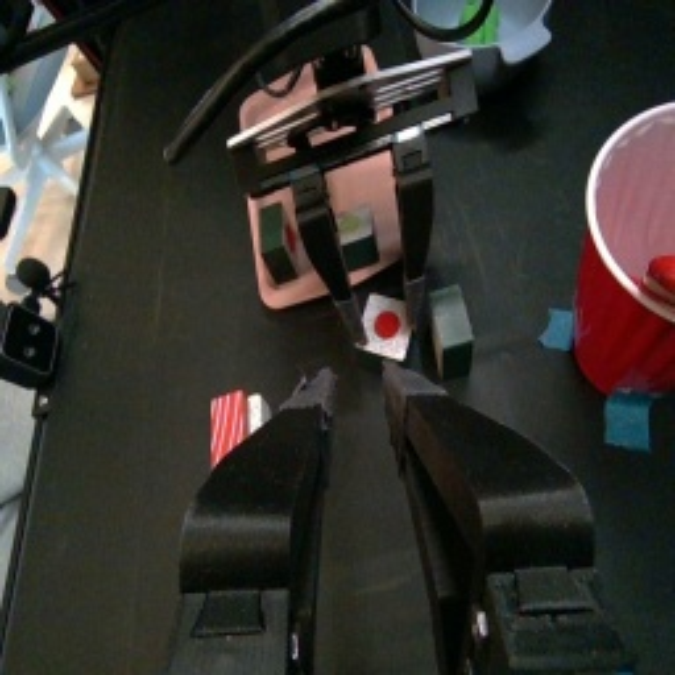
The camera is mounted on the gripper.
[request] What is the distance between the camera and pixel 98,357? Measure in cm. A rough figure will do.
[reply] 41 cm.
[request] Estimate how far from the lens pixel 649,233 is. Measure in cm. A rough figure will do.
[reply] 25 cm.
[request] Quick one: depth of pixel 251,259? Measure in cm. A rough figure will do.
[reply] 40 cm.
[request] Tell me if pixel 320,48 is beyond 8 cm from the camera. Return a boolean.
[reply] True
